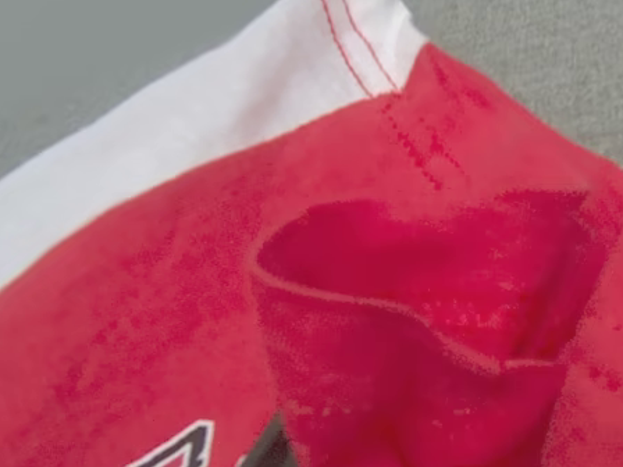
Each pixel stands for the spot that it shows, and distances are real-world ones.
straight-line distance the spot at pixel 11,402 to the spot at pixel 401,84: 8 cm
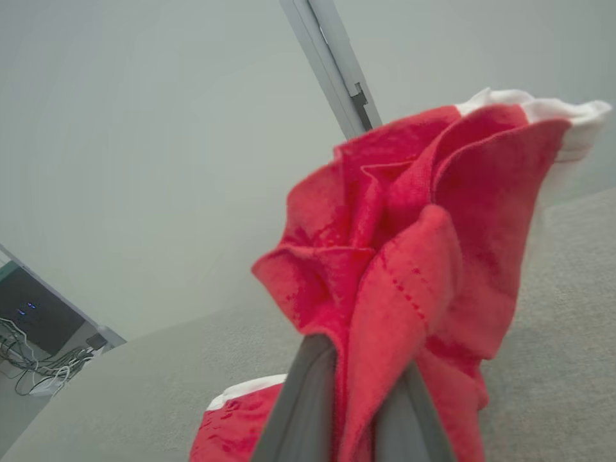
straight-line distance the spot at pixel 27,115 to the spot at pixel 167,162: 29 cm
